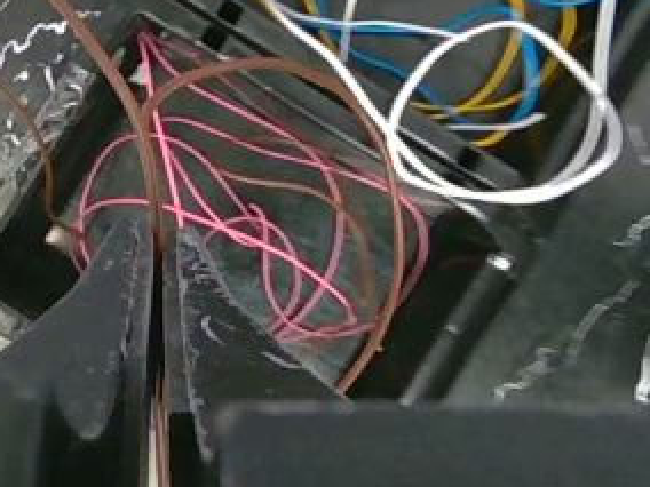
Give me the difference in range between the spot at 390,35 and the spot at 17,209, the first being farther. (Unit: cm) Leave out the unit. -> 8.9
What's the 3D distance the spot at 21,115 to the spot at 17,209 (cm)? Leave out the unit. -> 7.8
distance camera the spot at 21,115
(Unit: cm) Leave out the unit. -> 33.8
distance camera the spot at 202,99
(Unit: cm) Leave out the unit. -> 35.2
